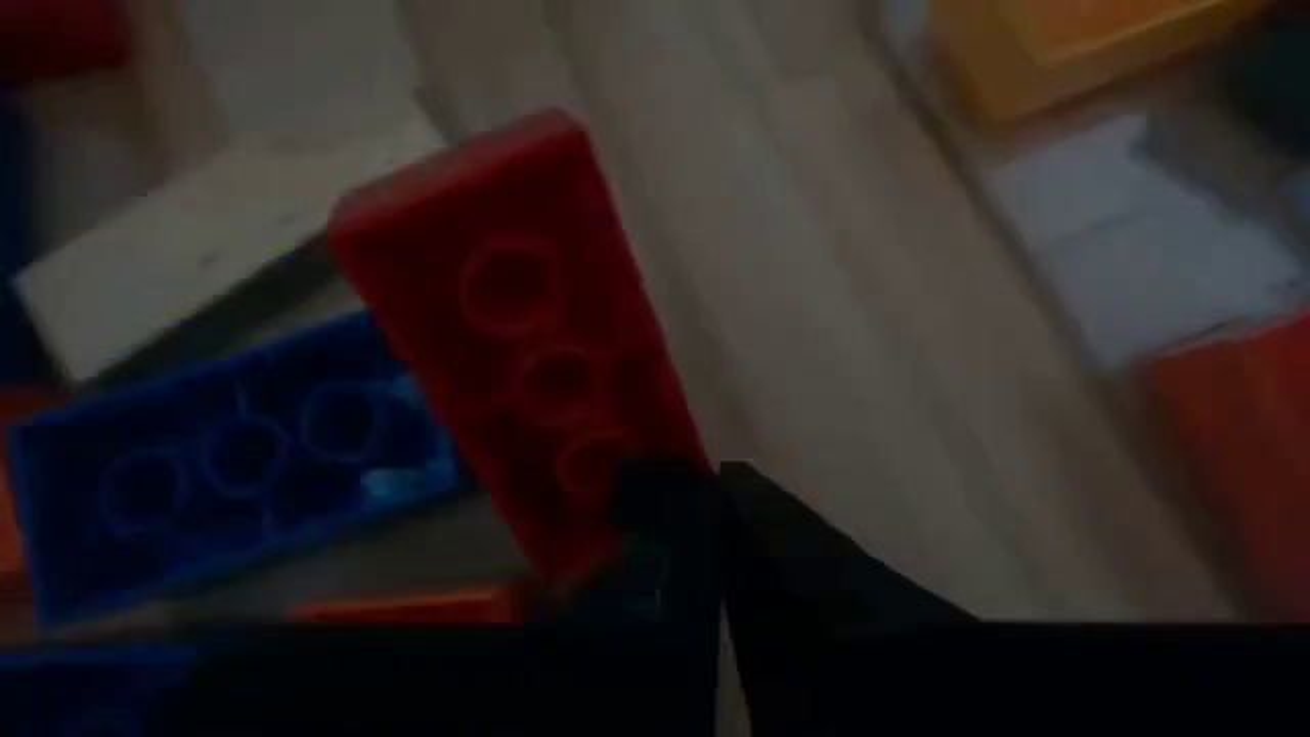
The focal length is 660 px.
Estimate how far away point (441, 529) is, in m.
0.123
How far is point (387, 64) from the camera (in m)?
0.140
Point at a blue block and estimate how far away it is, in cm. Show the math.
Position in the image: (226, 482)
Edges: (194, 367), (257, 563)
Size in the image = √((257 - 194)² + (563 - 367)²) = 206 px
True size ≈ 3.5 cm
Depth = focal length · true size / size in the image = 660 · 3.5 / 206 = 11.2 cm
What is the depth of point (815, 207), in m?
0.137
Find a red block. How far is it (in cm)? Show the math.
Position in the image: (512, 328)
Edges: (440, 152), (604, 502)
Size in the image = √((604 - 440)² + (502 - 152)²) = 387 px
True size ≈ 5.0 cm
Depth = focal length · true size / size in the image = 660 · 5.0 / 387 = 8.5 cm
